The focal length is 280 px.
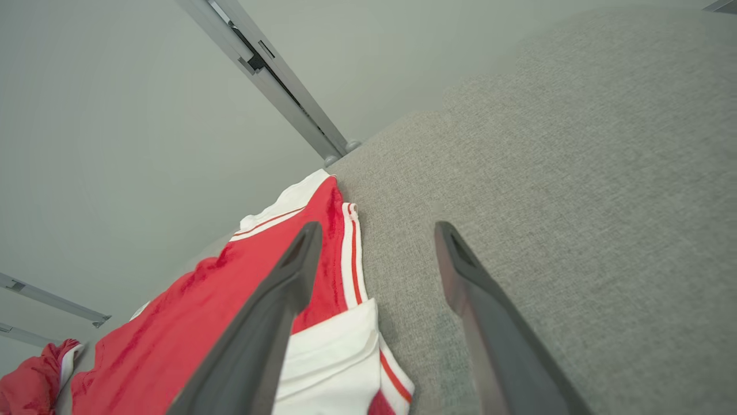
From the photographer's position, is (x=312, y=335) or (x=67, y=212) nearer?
(x=312, y=335)

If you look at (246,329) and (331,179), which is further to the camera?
(331,179)

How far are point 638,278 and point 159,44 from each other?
663 millimetres

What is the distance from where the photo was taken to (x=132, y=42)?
458mm

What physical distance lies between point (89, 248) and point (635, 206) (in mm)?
1042

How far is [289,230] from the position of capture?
0.274 metres

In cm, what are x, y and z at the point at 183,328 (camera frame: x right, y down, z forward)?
(-18.1, 11.9, 27.3)

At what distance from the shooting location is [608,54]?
0.689 ft

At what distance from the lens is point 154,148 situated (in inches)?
22.73

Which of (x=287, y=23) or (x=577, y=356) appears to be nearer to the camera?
(x=577, y=356)

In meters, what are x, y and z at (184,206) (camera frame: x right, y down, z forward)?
(-0.442, 0.000, 0.674)

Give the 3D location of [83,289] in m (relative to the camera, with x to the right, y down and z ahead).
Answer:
(-0.842, 0.245, 0.801)

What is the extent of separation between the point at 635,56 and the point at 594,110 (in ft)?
0.209

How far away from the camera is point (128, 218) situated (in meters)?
0.671

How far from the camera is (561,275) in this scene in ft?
0.437

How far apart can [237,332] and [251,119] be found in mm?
585

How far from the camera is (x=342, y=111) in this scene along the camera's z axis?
0.589 metres

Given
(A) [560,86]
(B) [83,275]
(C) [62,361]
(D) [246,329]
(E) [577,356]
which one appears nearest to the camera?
(D) [246,329]

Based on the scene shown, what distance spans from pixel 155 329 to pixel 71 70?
0.498 m

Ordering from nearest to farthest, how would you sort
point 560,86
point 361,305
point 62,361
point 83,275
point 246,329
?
point 246,329 → point 361,305 → point 560,86 → point 62,361 → point 83,275

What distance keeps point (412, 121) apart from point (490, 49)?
1.225 ft

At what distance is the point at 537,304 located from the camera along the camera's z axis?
0.131 m

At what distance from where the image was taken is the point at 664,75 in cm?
17.1
